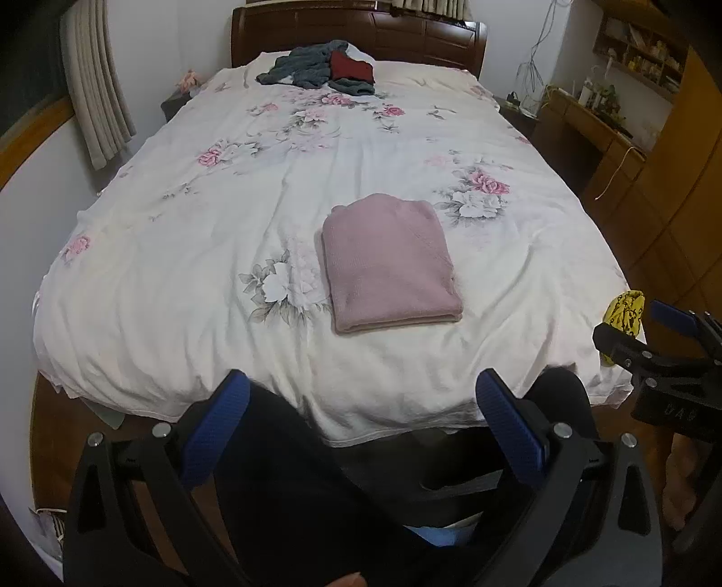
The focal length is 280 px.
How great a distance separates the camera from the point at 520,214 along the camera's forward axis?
0.615 m

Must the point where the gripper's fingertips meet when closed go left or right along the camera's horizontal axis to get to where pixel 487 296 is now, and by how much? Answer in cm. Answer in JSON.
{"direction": "right", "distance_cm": 22.8}

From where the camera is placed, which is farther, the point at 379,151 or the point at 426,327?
the point at 379,151

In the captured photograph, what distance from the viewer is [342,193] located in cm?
61.8

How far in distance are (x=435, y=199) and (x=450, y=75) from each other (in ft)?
4.523

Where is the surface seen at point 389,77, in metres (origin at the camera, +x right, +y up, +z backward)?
(0.152, 1.225, -1.192)

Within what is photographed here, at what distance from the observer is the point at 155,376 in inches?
13.55

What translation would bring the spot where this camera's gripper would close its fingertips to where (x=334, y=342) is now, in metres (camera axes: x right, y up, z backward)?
(-0.042, -0.036, -0.285)

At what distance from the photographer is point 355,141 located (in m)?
0.781

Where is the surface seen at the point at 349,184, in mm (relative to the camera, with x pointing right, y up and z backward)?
(-33, 274, -642)

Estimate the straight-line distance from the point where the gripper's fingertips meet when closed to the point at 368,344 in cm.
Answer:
29.1

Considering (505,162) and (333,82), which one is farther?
(333,82)

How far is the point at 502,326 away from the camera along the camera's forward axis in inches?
17.47

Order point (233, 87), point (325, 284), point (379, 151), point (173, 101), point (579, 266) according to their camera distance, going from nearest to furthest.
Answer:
point (325, 284), point (579, 266), point (379, 151), point (233, 87), point (173, 101)

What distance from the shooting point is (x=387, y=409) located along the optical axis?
0.397 meters

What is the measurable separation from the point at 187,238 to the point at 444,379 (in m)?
0.555

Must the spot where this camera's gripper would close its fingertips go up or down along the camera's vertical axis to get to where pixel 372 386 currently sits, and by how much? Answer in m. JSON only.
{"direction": "down", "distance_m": 0.099}

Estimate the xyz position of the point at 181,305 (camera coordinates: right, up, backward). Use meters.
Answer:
(-0.310, -0.017, -0.401)

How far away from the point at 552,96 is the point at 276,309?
2.602m

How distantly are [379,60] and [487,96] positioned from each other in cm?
74.6

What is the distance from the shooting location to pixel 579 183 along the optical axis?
1459 millimetres

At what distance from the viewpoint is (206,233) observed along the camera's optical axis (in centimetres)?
49.5

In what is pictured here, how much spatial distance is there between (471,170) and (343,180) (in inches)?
15.20

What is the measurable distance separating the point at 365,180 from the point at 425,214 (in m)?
0.223

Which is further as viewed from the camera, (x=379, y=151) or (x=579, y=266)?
(x=379, y=151)

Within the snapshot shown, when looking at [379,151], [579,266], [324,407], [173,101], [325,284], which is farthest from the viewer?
[173,101]

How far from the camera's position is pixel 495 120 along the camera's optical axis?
3.470 feet
